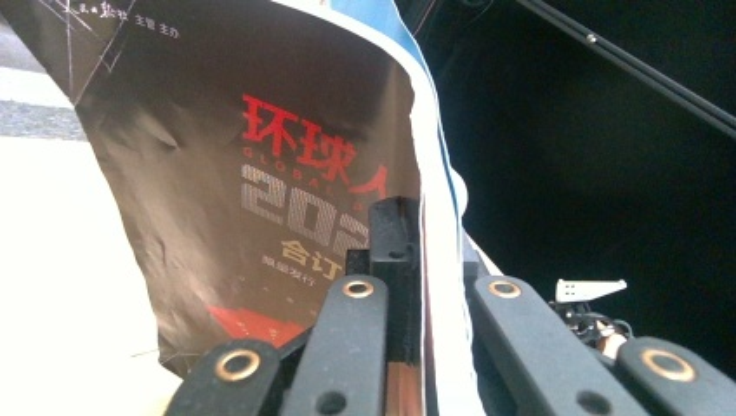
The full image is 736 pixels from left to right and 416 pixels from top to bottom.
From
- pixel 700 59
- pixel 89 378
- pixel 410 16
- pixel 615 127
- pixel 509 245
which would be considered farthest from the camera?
pixel 410 16

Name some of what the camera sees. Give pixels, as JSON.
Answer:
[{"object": "sheet", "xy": [287, 200]}]

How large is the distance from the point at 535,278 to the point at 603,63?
0.751 metres

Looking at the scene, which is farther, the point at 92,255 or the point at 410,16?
the point at 410,16

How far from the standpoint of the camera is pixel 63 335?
29.0 cm

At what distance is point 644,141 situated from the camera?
43.37 inches

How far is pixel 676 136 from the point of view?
1.046 meters

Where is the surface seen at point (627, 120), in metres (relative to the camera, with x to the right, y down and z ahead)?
(0.792, -0.265, 1.134)

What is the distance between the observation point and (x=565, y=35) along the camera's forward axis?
127.2 centimetres

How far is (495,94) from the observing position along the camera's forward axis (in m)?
1.491

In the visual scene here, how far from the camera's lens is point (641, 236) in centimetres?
112.3

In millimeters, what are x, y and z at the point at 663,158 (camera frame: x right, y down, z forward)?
(854, -141, 1072)

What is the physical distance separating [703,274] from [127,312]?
1.341m

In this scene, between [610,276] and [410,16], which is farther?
[410,16]

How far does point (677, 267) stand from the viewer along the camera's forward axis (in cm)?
106.6

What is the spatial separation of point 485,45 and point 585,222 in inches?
31.90

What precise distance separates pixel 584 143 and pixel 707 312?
23.12 inches

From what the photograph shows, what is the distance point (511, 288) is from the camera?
7.2 centimetres
